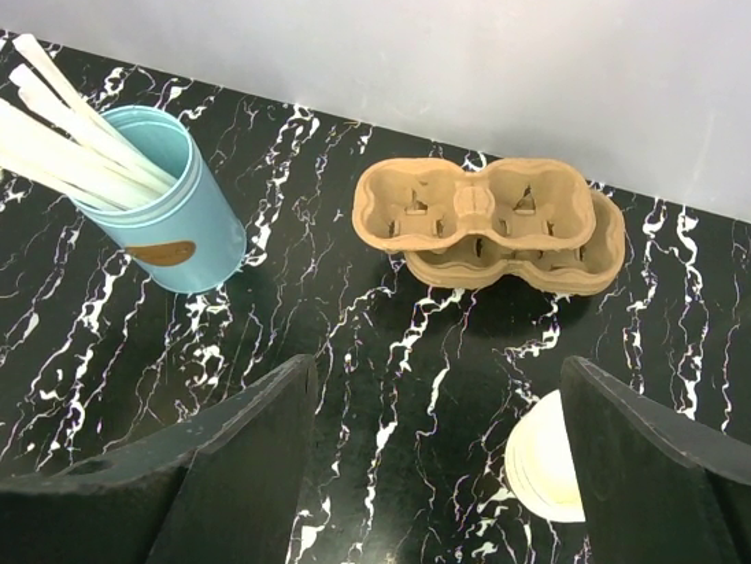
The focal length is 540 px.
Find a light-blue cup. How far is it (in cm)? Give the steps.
Location: (187, 238)
Edges: (119, 245), (202, 157)
Size in the image = √((202 - 119)² + (245 - 157)²) = 121 px
Real size ≈ 10.3 cm
Depth = focal length × real size / size in the image = 540 × 10.3 / 121 = 46.0 cm
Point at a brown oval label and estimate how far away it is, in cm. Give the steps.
Location: (166, 254)
Edges: (134, 257), (194, 251)
Size in the image = √((194 - 134)² + (257 - 251)²) = 60 px
Real size ≈ 5.2 cm
Depth = focal length × real size / size in the image = 540 × 5.2 / 60 = 46.8 cm
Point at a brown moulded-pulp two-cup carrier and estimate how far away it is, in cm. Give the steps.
Location: (528, 220)
Edges: (354, 215), (624, 230)
Size in the image = √((624 - 354)² + (230 - 215)²) = 270 px
Real size ≈ 26.3 cm
Depth = focal length × real size / size in the image = 540 × 26.3 / 270 = 52.6 cm
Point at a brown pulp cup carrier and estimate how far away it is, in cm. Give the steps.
Location: (415, 203)
Edges: (354, 205), (591, 203)
Size in the image = √((591 - 354)² + (205 - 203)²) = 237 px
Real size ≈ 21.2 cm
Depth = focal length × real size / size in the image = 540 × 21.2 / 237 = 48.3 cm
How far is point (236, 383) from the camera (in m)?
0.520
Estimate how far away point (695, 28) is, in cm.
42.9
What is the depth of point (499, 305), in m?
0.566
